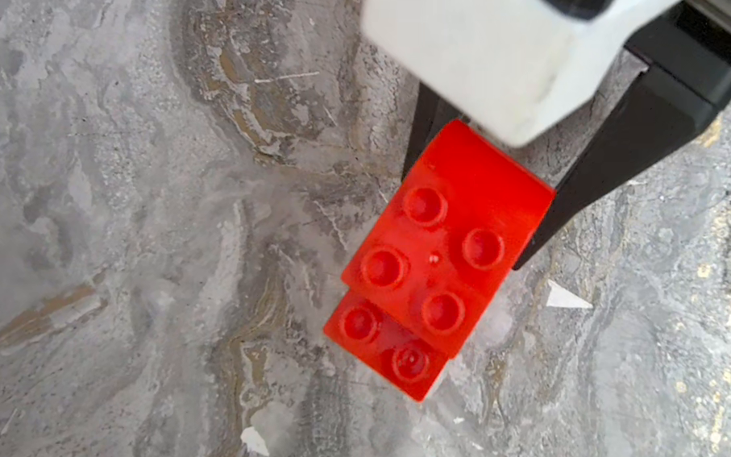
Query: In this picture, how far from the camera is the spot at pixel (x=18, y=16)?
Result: 26.3 centimeters.
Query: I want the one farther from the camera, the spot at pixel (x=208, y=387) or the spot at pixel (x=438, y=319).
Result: The spot at pixel (x=208, y=387).
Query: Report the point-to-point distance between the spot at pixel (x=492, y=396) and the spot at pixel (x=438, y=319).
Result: 10.8 centimeters.
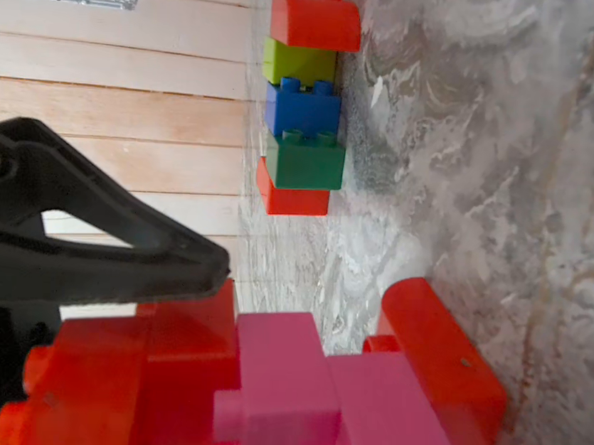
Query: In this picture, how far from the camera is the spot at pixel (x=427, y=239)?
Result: 14.4 centimeters.
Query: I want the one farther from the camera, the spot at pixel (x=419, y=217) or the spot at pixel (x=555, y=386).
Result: The spot at pixel (x=419, y=217).
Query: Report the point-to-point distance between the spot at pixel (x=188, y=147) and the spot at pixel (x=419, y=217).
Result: 58.8 centimeters.
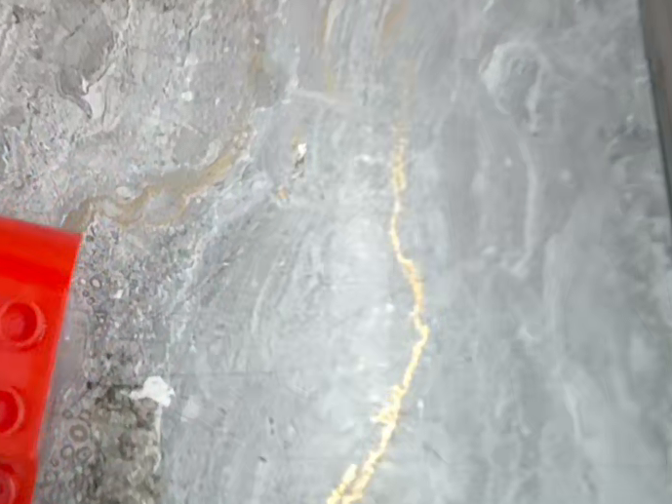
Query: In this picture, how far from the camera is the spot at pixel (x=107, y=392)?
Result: 15.9 centimeters.
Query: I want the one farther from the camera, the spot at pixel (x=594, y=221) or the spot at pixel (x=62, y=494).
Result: The spot at pixel (x=594, y=221).
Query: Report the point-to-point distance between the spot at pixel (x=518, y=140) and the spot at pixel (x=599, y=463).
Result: 8.2 centimeters.
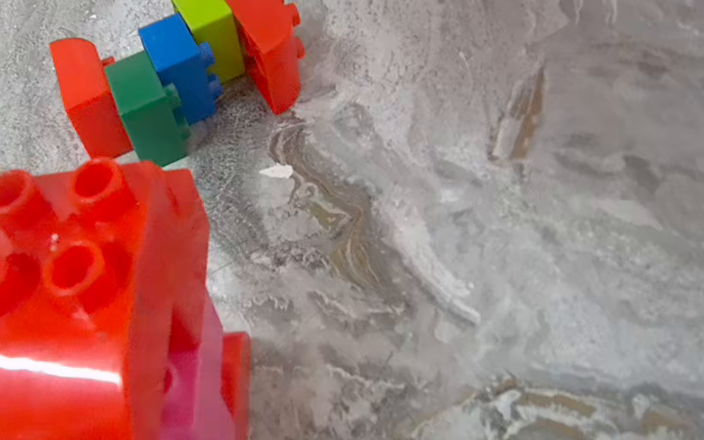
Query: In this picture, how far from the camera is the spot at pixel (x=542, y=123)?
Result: 23.5 centimeters.
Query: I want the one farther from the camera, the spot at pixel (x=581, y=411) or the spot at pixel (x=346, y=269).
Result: The spot at pixel (x=346, y=269).
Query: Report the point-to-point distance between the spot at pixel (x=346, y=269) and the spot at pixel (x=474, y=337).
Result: 4.5 centimeters.
